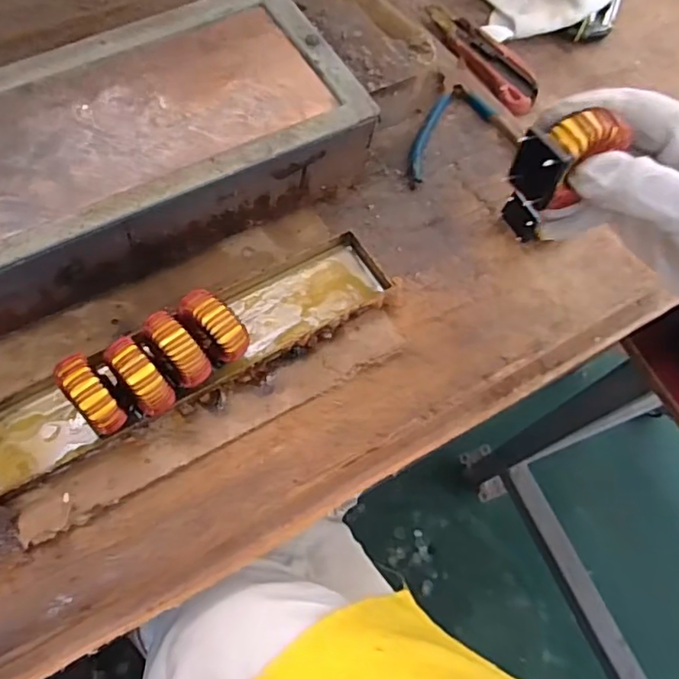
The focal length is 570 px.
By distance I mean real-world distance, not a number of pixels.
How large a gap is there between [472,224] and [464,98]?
136 mm

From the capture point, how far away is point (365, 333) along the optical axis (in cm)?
41.6

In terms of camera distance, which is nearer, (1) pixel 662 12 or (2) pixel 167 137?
(2) pixel 167 137

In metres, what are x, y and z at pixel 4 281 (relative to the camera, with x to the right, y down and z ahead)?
(-0.205, -0.035, 0.329)

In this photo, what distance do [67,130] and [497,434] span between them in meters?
0.946

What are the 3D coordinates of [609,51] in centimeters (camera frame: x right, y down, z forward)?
(27.5, -29.8, 61.2)

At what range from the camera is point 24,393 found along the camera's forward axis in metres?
0.368

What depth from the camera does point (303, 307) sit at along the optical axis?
41.7 cm

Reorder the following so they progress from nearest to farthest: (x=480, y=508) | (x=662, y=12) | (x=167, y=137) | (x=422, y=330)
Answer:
(x=167, y=137) → (x=422, y=330) → (x=662, y=12) → (x=480, y=508)

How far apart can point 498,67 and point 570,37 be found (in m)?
0.100

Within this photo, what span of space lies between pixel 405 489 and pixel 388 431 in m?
0.826

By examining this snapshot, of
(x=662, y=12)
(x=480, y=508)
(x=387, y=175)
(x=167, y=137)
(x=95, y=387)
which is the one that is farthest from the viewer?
(x=480, y=508)

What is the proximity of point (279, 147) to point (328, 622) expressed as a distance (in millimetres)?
318

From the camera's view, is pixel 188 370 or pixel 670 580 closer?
pixel 188 370

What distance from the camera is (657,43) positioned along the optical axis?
617 mm

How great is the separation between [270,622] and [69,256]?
0.270 m

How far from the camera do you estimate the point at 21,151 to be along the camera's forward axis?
1.168ft

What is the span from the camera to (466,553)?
3.791ft

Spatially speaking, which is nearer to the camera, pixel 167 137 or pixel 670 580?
pixel 167 137

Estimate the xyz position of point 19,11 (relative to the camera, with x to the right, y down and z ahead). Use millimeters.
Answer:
(-327, -335, 539)

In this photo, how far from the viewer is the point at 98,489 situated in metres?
0.354

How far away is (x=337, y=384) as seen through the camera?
39.9 centimetres

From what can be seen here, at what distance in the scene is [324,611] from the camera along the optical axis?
403 millimetres
